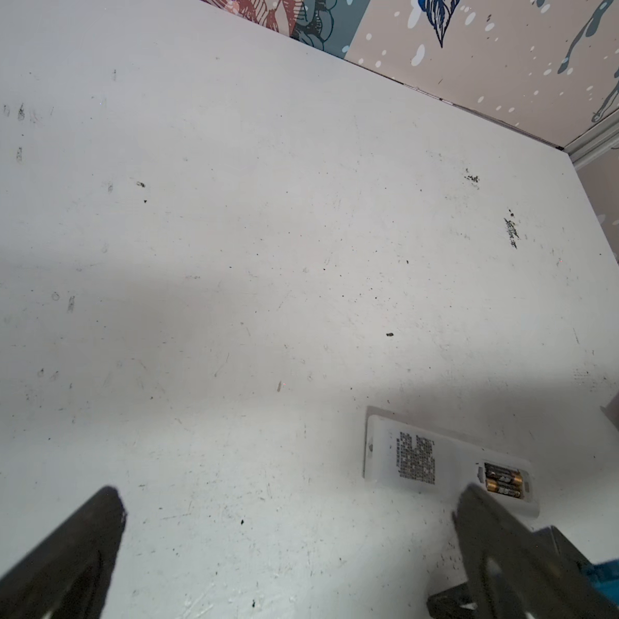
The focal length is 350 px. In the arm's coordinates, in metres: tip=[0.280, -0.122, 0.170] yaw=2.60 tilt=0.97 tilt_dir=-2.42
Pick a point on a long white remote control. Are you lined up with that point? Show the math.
Long white remote control: at (406, 455)
Where the gripper would land if lowered vertically: (183, 490)
Offset right in the image ≈ 0.169 m
Offset up in the image ≈ 0.021 m
Image right, in the arm's axes = (cos(yaw), sin(yaw)) = (cos(2.60), sin(2.60)) = (-0.857, 0.516)
Image up, in the arm's axes = (-sin(yaw), cos(yaw)) = (-0.516, -0.857)
Move = offset right * image right + offset up * image up = 0.169 * (-0.857, 0.516) + 0.021 * (-0.516, -0.857) = (-0.156, 0.069) m
Goal = tip + move = (0.280, -0.122) + (-0.156, 0.069) = (0.124, -0.053) m
Length of the move = sqrt((-0.156)^2 + 0.069^2) = 0.171 m
Lined up (within 0.02 m)? 0.171 >= 0.02, so no
